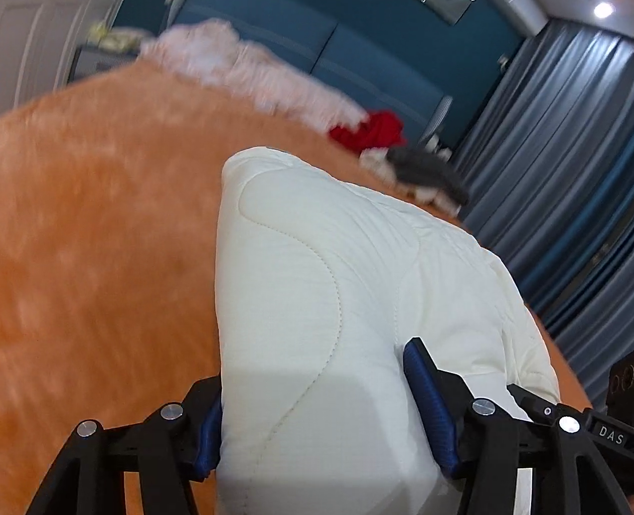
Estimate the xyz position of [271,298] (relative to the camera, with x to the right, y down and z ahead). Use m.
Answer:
(-0.016, 0.014, 0.105)

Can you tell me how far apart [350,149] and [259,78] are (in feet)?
1.79

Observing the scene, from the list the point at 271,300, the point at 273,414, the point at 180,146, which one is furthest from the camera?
the point at 180,146

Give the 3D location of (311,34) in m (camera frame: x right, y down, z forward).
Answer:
(-0.045, -1.324, 1.493)

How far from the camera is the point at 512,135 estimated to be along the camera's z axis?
1.73 meters

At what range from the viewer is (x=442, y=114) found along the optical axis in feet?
6.21

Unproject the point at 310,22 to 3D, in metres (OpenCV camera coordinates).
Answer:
(-0.056, -1.397, 1.454)

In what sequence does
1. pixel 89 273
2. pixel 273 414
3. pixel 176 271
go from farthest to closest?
pixel 176 271
pixel 89 273
pixel 273 414

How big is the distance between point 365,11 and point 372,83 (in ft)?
1.68

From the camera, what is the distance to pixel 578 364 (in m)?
1.04

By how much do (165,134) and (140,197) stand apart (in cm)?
28.3

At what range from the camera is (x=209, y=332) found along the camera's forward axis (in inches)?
11.56

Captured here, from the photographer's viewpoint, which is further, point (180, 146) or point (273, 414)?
point (180, 146)

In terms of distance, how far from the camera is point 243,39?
1.40 meters

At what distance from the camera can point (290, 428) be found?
0.242 feet

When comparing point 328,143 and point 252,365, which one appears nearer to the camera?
point 252,365

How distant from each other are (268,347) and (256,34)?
187.5 cm

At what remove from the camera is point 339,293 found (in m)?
0.11

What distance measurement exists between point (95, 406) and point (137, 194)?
319 millimetres

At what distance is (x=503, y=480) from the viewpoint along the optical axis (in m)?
0.04

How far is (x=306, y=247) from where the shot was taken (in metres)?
0.12

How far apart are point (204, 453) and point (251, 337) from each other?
4.1cm

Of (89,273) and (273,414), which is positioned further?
(89,273)
